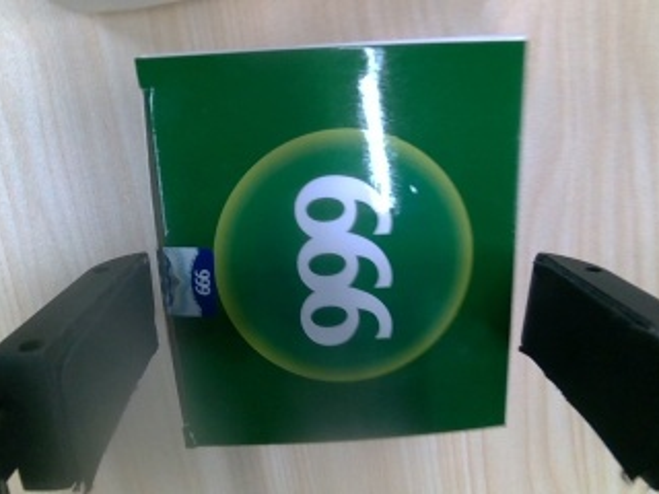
In this image, which is closer: the spot at (x=42, y=151) or the green box @ (x=338, y=248)? Comparing the spot at (x=42, y=151) and the green box @ (x=338, y=248), the smaller distance from the camera belongs to the green box @ (x=338, y=248).
In this image, which is closer: the spot at (x=517, y=287) or the spot at (x=484, y=322)? Comparing the spot at (x=517, y=287) and the spot at (x=484, y=322), the smaller distance from the camera belongs to the spot at (x=484, y=322).
Depth to the spot at (x=472, y=387), please. The estimated depth of the spot at (x=472, y=387) from the camera is 0.101 m.
Estimate the distance between the camera and the spot at (x=103, y=276). The distance from the camera to the spot at (x=103, y=276) is 0.081 m.
Quick sanity check: the spot at (x=408, y=387) more than 0.2 m out from the camera? True or false? False.
Say whether the spot at (x=377, y=427) is located less than 0.2 m from the camera that shot this. True or false? True.
Estimate the true distance between the spot at (x=103, y=276) and the green box @ (x=338, y=248). The distance separating the spot at (x=103, y=276) and the green box @ (x=338, y=248) is roughly 0.045 m.
